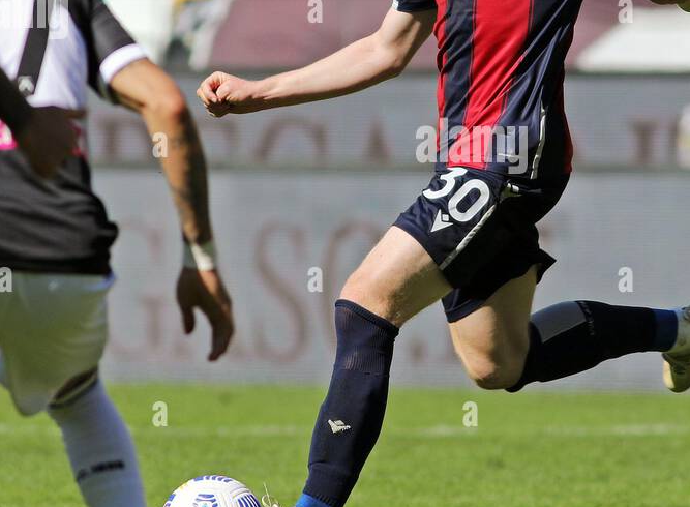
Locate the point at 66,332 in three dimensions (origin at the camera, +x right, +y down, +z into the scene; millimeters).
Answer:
(-688, 195, 4822)

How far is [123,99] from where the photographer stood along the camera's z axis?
193 inches

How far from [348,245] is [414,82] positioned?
4.55 ft

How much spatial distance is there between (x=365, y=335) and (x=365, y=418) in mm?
249

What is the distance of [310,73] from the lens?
6377 mm

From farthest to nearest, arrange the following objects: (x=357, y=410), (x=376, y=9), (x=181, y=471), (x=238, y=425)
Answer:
(x=376, y=9) > (x=238, y=425) > (x=181, y=471) > (x=357, y=410)

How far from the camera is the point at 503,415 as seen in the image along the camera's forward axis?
1248cm

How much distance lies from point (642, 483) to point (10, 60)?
472 cm

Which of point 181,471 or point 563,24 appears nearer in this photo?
point 563,24

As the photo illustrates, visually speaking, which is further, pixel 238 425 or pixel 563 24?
pixel 238 425

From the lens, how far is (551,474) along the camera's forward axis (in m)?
9.22

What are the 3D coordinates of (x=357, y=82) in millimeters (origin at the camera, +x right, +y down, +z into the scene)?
(41, -572, 6411)

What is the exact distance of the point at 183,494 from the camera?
20.3 ft

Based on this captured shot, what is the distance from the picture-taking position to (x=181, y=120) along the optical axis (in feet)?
15.4

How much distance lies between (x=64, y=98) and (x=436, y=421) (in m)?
7.31

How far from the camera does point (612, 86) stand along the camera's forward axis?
14335 mm

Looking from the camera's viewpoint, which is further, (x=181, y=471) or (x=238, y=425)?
(x=238, y=425)

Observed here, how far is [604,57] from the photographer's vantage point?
1522cm

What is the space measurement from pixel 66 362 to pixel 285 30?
398 inches

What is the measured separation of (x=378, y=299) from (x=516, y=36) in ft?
3.15

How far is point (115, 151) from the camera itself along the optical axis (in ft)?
47.4

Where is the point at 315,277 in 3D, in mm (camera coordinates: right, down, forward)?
(-218, 177, 14104)

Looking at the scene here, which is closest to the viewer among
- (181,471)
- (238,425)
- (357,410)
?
(357,410)
